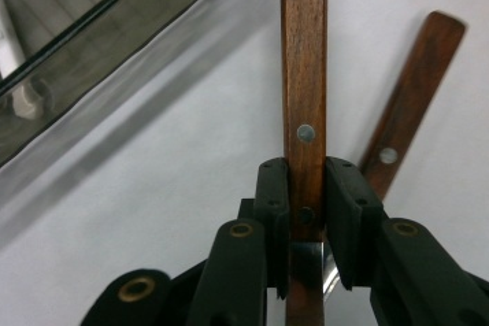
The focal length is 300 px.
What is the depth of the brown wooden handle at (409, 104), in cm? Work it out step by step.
Actual size: about 1.4 cm
Opposite edges: (390, 95), (425, 111)
Size in pixels = sqrt((425 - 390)^2 + (111 - 95)^2) = 38 px
Distance = focal length * actual size / size in pixels = 300 * 1.4 / 38 = 11.1 cm
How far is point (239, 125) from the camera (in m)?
0.120
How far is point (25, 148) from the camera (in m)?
0.115
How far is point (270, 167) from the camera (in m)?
0.088
